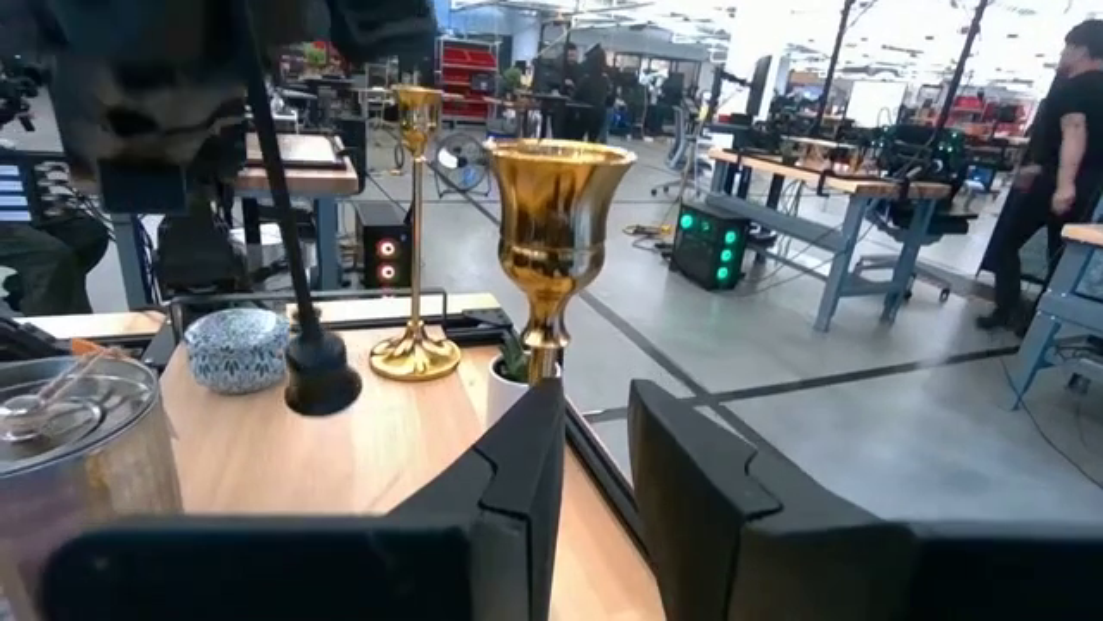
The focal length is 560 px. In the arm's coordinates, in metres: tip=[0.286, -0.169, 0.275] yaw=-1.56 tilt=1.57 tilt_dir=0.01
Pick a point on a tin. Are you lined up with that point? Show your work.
Tin: pixel (71, 430)
Where the gripper would land if it went straight down: below the picture
Error right in the picture ≈ -0.161 m
Error up in the picture ≈ 0.058 m
Picture right, in the arm's axes = (cos(yaw), sin(yaw)) = (cos(-1.56), sin(-1.56)) = (0.011, -1.000)
Picture up, in the arm's axes = (-sin(yaw), cos(yaw)) = (1.000, 0.011)
Move = error right * picture right + error up * picture up = -0.161 * (0.011, -1.000) + 0.058 * (1.000, 0.011) = (0.056, 0.162) m
Goal = tip + move = (0.286, -0.169) + (0.056, 0.162) = (0.342, -0.007) m
Distance to move = sqrt(0.056^2 + 0.162^2) = 0.171 m
Lined up (within 0.02 m)? 0.171 >= 0.02, so no
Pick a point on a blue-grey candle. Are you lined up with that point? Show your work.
Blue-grey candle: pixel (240, 345)
Where the gripper would land if it went straight down: below the picture
Error right in the picture ≈ -0.195 m
Error up in the picture ≈ 0.218 m
Picture right, in the arm's axes = (cos(yaw), sin(yaw)) = (cos(-1.56), sin(-1.56)) = (0.011, -1.000)
Picture up, in the arm's axes = (-sin(yaw), cos(yaw)) = (1.000, 0.011)
Move = error right * picture right + error up * picture up = -0.195 * (0.011, -1.000) + 0.218 * (1.000, 0.011) = (0.216, 0.197) m
Goal = tip + move = (0.286, -0.169) + (0.216, 0.197) = (0.502, 0.028) m
Distance to move = sqrt(0.216^2 + 0.197^2) = 0.292 m
Lined up (within 0.02 m)? 0.292 >= 0.02, so no
